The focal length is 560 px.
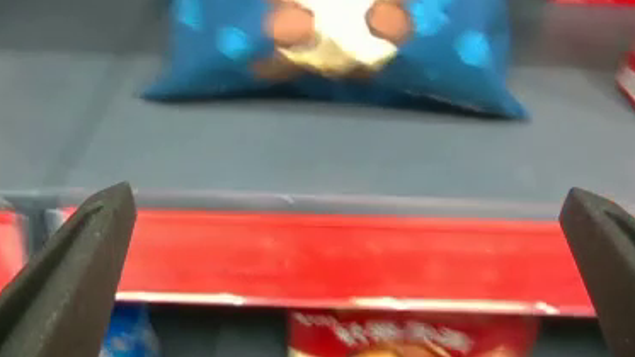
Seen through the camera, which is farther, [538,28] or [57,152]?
[538,28]

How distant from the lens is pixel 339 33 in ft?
0.945

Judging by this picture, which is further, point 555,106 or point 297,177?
point 555,106

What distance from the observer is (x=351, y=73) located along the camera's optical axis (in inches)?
11.90

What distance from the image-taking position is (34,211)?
0.808 ft

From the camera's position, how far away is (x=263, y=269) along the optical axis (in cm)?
24.6

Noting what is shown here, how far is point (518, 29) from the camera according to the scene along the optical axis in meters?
0.416

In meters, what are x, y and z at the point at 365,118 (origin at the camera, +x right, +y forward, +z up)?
(0.026, 0.310, 0.033)

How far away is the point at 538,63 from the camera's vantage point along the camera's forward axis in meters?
0.370

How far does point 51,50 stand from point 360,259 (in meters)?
0.257

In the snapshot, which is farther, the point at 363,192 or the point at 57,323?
the point at 363,192

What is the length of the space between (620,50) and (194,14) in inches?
11.43

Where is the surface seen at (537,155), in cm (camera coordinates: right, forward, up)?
(11.2, 28.6, 1.1)

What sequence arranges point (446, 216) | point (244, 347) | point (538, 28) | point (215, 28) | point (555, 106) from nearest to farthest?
point (446, 216) → point (215, 28) → point (555, 106) → point (538, 28) → point (244, 347)

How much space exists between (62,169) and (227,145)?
0.079 metres

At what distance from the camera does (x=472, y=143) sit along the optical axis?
0.964 feet

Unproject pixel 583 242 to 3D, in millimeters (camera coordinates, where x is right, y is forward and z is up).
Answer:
(56, 117, -14)

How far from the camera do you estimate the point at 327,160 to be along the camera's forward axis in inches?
10.88

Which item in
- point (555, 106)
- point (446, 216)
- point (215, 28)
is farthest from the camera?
point (555, 106)

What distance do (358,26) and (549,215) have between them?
131 mm

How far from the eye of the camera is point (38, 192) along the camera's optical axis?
249mm

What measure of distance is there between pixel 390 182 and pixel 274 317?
0.499 m

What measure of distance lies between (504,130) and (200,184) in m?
0.165
